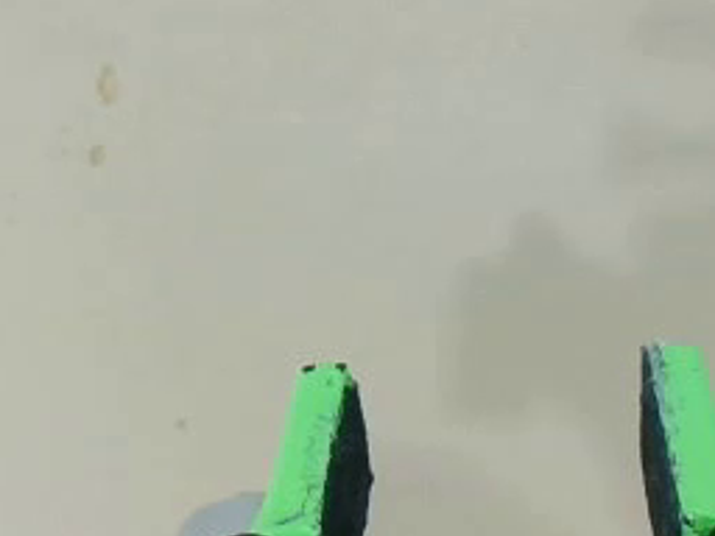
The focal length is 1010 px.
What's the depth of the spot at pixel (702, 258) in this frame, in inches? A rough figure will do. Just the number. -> 11
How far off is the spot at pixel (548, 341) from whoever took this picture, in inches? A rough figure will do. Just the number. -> 12
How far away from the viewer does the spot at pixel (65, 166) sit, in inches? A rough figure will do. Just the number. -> 12
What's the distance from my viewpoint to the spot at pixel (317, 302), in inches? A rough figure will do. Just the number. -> 12
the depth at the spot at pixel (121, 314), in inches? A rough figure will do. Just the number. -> 13
